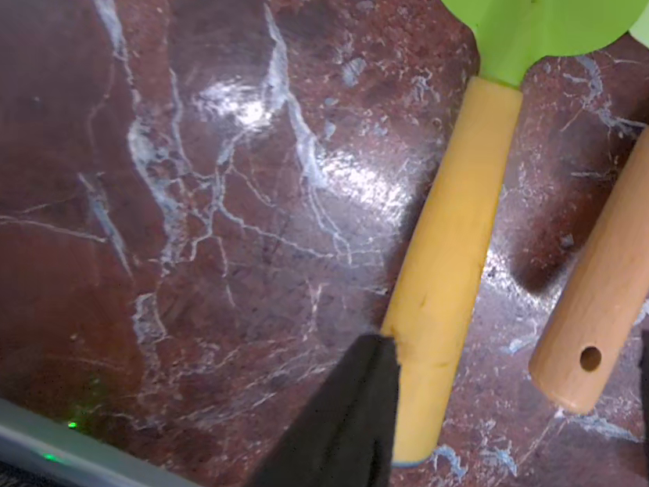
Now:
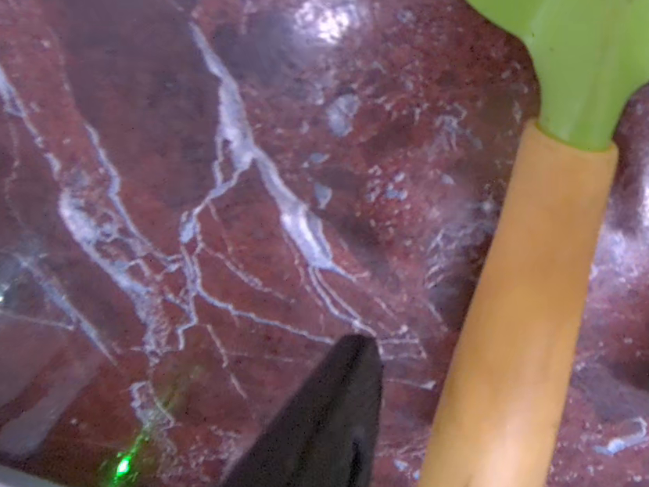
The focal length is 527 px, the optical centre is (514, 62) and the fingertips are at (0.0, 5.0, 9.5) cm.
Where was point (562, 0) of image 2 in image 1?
[495, 5]
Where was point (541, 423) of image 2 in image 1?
[471, 259]
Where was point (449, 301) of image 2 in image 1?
[406, 216]
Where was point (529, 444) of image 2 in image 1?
[464, 271]
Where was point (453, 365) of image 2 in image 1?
[418, 224]
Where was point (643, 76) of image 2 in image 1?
[538, 54]
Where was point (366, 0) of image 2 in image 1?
out of view
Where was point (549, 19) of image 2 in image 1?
[487, 16]
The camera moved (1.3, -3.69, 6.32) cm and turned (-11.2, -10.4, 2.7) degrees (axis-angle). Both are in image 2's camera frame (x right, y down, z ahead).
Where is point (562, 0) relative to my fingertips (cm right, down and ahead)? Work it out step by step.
Match in image 1: (495, 5)
Lens distortion: small
With the camera's turn undone = (495, 5) rotated by (11.2, 10.4, -2.7) degrees = (587, -106)
Shift in y = -106 - 0 = -106 px
Pixels from centre = -106 - 62 = -168 px
Depth = (focal length × move down - pixels from centre × move ahead) / shift = (527 × (-3.69) - (-168) × 6.32) / (-106) = (-1944.63 - (-1061.76)) / (-106) = -882.87 / (-106) = 8.3 cm
Right of the camera = (x - centre x) × depth / focal length = (562 - 514) × 8.3 / 527 = 0.8 cm
Down from the camera = (y - centre y) × depth / focal length = (0 - 62) × 8.3 / 527 = -1.0 cm
Offset = (right, down, depth) - fingertips = (0.8, -1.0, 8.3) - (0.0, 5.0, 9.5) = (0.8, -6.0, -1.2) cm
If I closed now, would that point be between the fingertips? no
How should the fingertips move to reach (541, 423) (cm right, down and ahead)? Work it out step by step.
Match in image 1: (471, 259)
Lens distortion: small
With the camera's turn undone = (471, 259) rotated by (11.2, 10.4, -2.7) degrees = (573, 148)
Shift in y = 148 - 423 = -275 px
Pixels from centre = 148 - 62 = 86 px
Depth = (focal length × move down - pixels from centre × move ahead) / shift = (527 × (-3.69) - 86 × 6.32) / (-275) = (-1944.63 - 543.52) / (-275) = -2488.15 / (-275) = 9.0 cm
Right of the camera ≈ 0.5 cm
Down from the camera ≈ 5.8 cm
Offset = (right, down, depth) - fingertips = (0.5, 5.8, 9.0) - (0.0, 5.0, 9.5) = (0.5, 0.8, -0.5) cm
If I closed now, would that point be between the fingertips? yes
